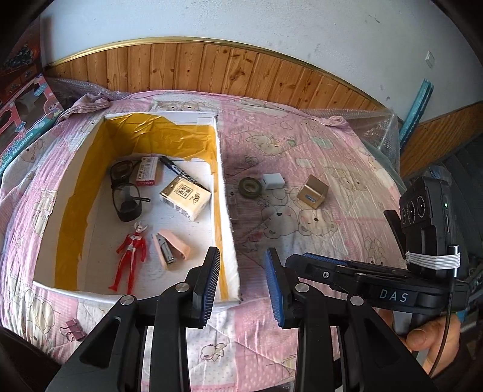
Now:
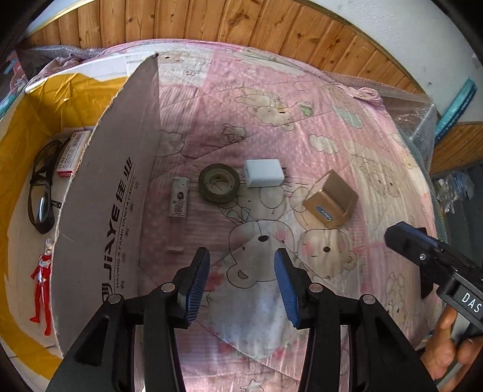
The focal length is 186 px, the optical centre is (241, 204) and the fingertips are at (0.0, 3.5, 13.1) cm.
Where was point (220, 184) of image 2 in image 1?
[250, 188]
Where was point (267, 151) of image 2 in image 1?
[272, 169]
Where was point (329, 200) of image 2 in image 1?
[311, 189]
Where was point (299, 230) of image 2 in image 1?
[297, 209]
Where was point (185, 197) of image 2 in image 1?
[234, 194]
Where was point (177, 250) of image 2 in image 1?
[235, 221]
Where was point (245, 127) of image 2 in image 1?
[256, 157]
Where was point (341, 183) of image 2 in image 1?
[318, 181]
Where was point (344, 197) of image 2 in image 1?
[319, 188]
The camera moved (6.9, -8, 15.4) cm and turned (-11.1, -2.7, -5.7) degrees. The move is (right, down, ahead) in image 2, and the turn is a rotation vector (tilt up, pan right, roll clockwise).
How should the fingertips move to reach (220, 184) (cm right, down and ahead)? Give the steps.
In image 1: (250, 188)
Lens distortion: small
With the camera's turn undone = (250, 188) rotated by (11.1, 2.7, 5.7) degrees = (263, 152)
Disparity in x = 263 - 220 = 43 px
Pixels from centre = 263 - 241 = 22 px
Depth = (focal length * move right - pixels from centre * move ahead) / disparity = (186 * 6.9 - 22 * 15.4) / 43 = (1283.4 - 338.8) / 43 = 944.6 / 43 = 22.0 cm
Right of the camera = (x - centre x) * depth / focal length = (220 - 241) * 22.0 / 186 = -2.5 cm
Down from the camera = (y - centre y) * depth / focal length = (184 - 204) * 22.0 / 186 = -2.4 cm
Offset = (right, down, depth) - fingertips = (-2.5, -2.4, 22.0) - (0.0, 3.5, 13.1) = (-2.5, -5.9, 8.9) cm
Is that point where the fingertips would close? no
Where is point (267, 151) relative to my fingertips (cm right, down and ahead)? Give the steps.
In image 1: (272, 169)
Lens distortion: small
With the camera's turn undone = (272, 169) rotated by (11.1, 2.7, 5.7) degrees = (289, 133)
Disparity in x = 289 - 267 = 22 px
Pixels from centre = 289 - 241 = 48 px
Depth = (focal length * move right - pixels from centre * move ahead) / disparity = (186 * 6.9 - 48 * 15.4) / 22 = (1283.4 - 739.2) / 22 = 544.2 / 22 = 24.7 cm
Right of the camera: about 3.7 cm
Down from the camera: about -7.3 cm
Offset = (right, down, depth) - fingertips = (3.7, -7.3, 24.7) - (0.0, 3.5, 13.1) = (3.7, -10.8, 11.6) cm
Is that point where the fingertips would close? no
